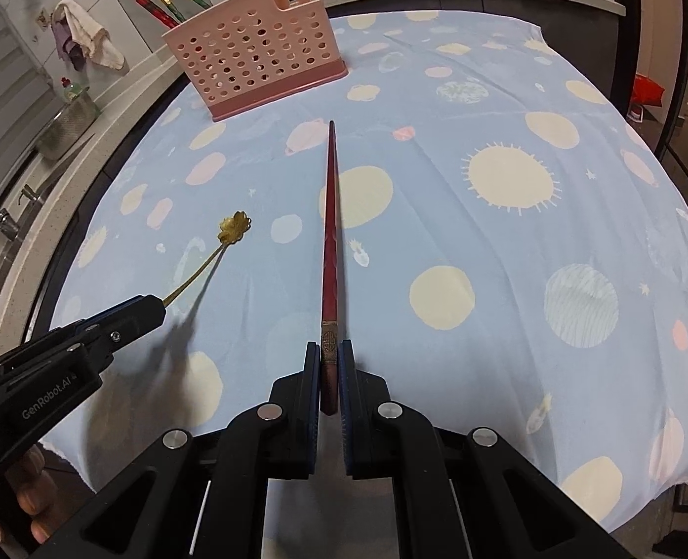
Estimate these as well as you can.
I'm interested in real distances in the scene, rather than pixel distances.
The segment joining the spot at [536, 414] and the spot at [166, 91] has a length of 0.817 m.
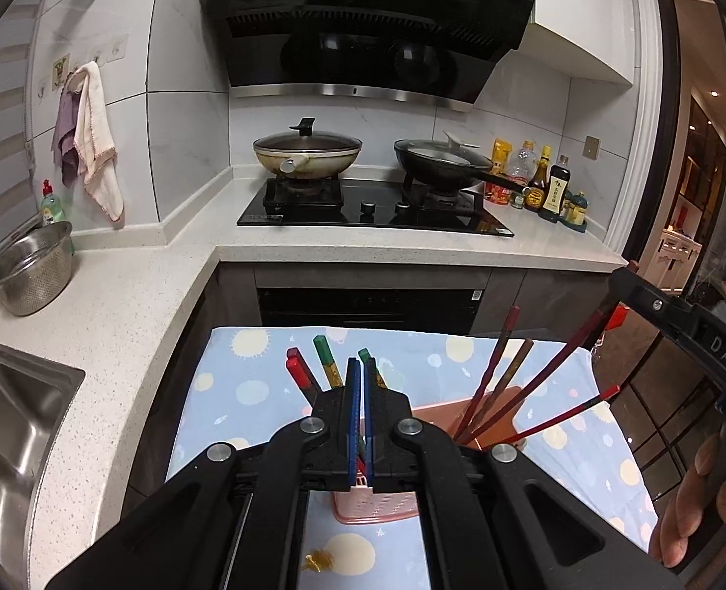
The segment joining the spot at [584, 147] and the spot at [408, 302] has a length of 1.069 m.
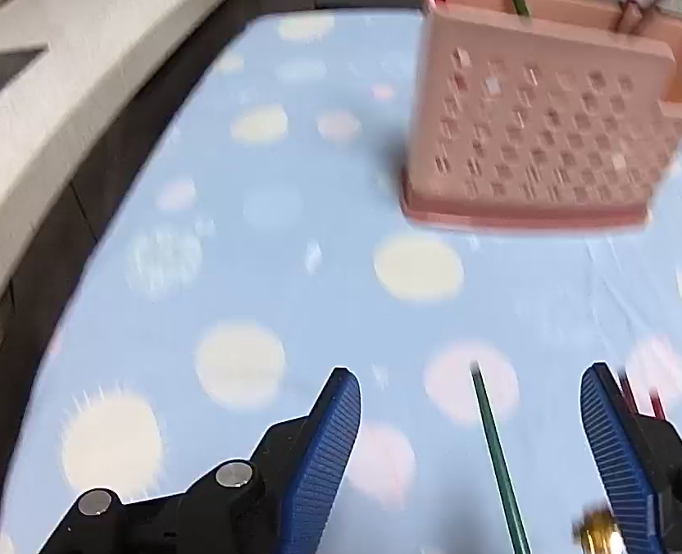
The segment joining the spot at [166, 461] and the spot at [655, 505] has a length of 0.222 m.
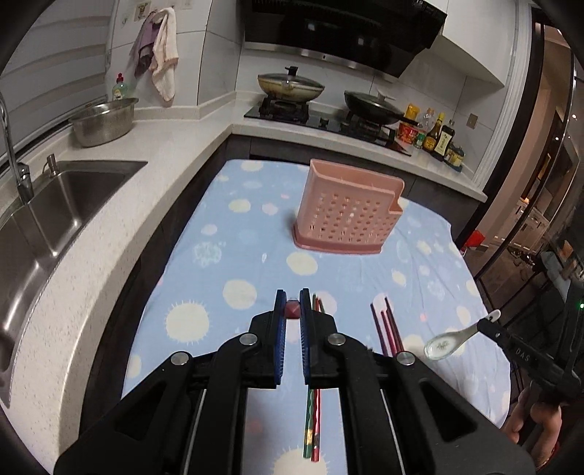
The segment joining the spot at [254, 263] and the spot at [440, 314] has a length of 0.360 m.
